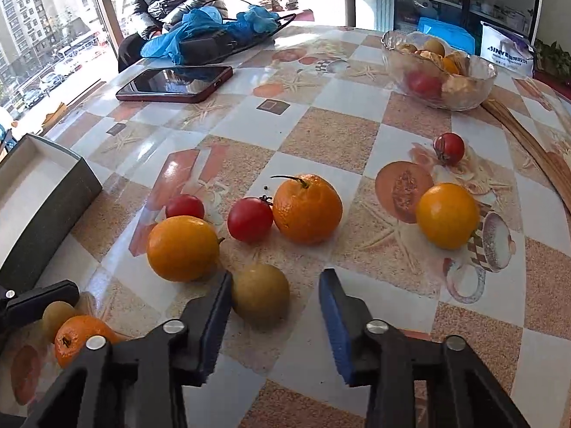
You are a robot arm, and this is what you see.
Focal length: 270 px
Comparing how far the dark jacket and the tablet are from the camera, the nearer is the tablet.
